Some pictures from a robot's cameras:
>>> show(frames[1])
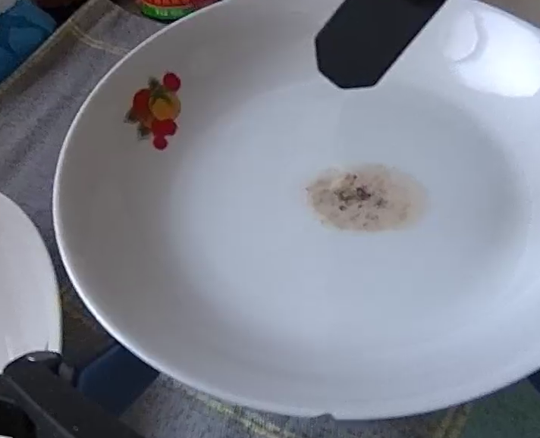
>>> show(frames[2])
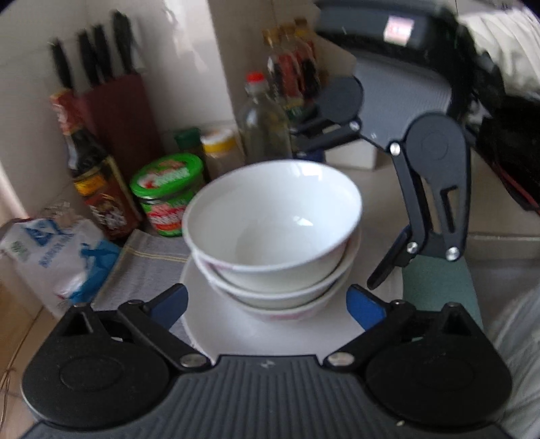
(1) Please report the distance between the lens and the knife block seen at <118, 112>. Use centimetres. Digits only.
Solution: 30.2
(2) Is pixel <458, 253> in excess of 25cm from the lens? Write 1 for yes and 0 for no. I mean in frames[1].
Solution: 0
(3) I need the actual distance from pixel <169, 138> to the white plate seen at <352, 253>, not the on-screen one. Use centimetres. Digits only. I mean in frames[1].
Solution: 7.2
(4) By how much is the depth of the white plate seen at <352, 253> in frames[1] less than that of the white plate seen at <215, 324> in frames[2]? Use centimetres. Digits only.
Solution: 4.1
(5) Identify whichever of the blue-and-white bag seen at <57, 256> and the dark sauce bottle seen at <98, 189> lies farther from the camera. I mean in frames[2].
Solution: dark sauce bottle
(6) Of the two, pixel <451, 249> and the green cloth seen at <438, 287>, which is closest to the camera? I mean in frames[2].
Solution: pixel <451, 249>
